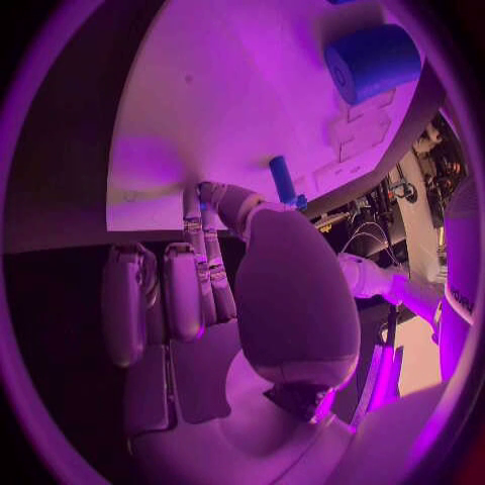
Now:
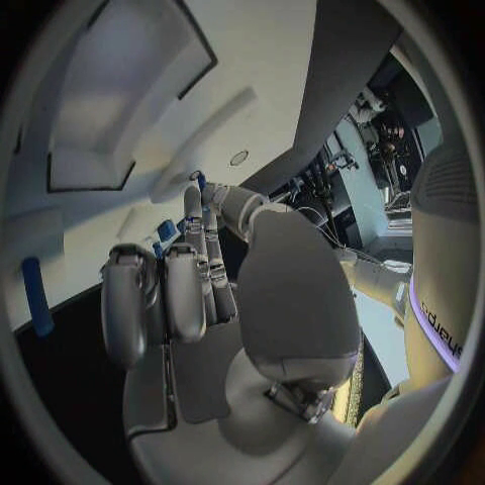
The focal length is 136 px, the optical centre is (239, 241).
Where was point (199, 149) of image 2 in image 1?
[348, 159]
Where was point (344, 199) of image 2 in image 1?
[401, 230]
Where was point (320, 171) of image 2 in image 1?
[383, 194]
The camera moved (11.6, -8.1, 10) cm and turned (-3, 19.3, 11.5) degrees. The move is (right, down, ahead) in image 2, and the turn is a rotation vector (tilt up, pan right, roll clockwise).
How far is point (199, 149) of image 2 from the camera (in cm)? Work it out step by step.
Match in image 1: (348, 159)
Lens distortion: too large to triangulate
Depth ≈ 9.2 cm
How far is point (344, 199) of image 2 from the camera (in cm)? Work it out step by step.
Match in image 1: (401, 230)
Lens distortion: too large to triangulate
Depth ≈ 120.6 cm
